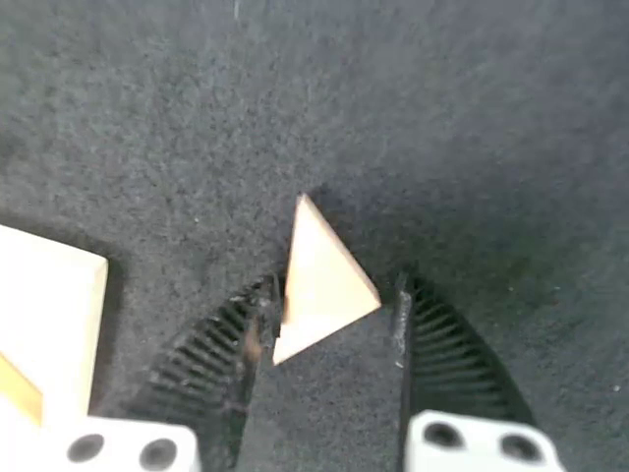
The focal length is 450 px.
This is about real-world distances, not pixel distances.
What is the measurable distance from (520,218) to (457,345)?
3.5cm

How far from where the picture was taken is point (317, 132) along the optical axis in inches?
3.99

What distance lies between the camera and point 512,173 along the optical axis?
10.4 cm

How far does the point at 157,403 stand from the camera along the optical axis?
8.4 centimetres

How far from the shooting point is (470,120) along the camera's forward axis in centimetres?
9.9

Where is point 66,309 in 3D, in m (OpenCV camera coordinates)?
(-0.067, 0.022, 0.125)

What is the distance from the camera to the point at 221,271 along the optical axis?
4.68 inches

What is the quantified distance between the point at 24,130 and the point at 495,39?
0.348 ft

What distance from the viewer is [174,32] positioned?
0.306 ft

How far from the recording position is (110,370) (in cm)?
13.7

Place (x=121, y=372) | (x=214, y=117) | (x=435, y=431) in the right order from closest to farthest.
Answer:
(x=435, y=431)
(x=214, y=117)
(x=121, y=372)

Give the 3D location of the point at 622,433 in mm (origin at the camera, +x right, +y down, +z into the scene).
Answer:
(99, 64, 140)

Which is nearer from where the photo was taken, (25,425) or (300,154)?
(300,154)

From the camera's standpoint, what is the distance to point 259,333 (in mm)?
113

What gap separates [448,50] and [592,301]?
0.252 ft

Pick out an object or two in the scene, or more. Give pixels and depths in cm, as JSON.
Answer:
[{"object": "pale triangle", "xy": [320, 280], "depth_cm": 11.2}]

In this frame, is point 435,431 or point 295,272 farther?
point 295,272

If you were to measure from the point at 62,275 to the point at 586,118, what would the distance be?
0.437 ft
